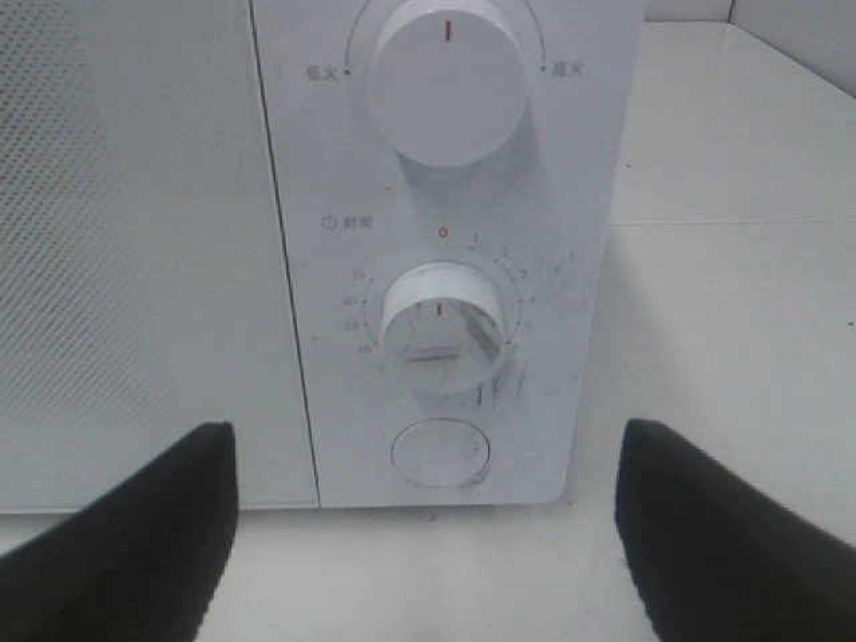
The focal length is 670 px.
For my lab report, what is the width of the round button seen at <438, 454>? The real width of the round button seen at <438, 454> is roughly 3.5 cm.
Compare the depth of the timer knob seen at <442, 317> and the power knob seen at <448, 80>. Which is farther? Of the timer knob seen at <442, 317> and the power knob seen at <448, 80>, the one sitting further away is the timer knob.
